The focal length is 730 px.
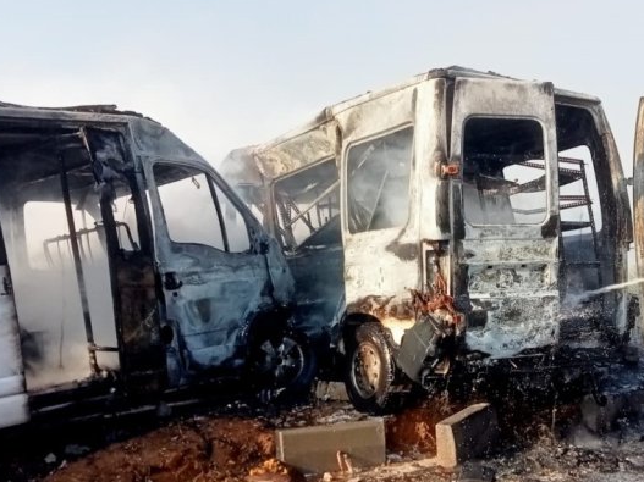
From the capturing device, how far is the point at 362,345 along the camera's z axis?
584 cm

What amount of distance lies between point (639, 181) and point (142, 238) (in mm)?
4366

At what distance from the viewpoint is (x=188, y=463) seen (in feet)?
16.1

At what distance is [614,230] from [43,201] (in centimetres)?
547

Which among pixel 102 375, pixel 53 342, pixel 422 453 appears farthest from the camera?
pixel 53 342

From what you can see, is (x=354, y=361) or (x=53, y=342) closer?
(x=354, y=361)

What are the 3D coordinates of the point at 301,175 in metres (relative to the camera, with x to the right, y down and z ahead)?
(-0.20, -0.67, 7.65)

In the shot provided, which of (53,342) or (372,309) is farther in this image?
(53,342)

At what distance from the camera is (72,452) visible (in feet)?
17.2

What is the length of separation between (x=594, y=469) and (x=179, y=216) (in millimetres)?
3907

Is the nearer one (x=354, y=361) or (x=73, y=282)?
(x=354, y=361)

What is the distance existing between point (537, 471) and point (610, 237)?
8.79 ft

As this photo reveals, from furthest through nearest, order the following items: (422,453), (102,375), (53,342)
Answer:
1. (53,342)
2. (102,375)
3. (422,453)

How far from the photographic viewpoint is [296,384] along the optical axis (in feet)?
22.0

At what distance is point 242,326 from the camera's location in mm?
6443

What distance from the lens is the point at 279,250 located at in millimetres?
7008

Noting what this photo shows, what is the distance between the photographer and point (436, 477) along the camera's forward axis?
4.50 m

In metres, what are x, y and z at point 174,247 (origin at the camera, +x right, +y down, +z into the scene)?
(-1.18, 0.06, 6.11)

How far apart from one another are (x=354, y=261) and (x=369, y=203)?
1.65ft

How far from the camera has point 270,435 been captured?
515 cm

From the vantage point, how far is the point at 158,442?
5.18 meters

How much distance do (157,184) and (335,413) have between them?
2.39 m

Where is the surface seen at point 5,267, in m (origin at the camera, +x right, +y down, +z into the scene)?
(-2.09, 0.19, 5.12)
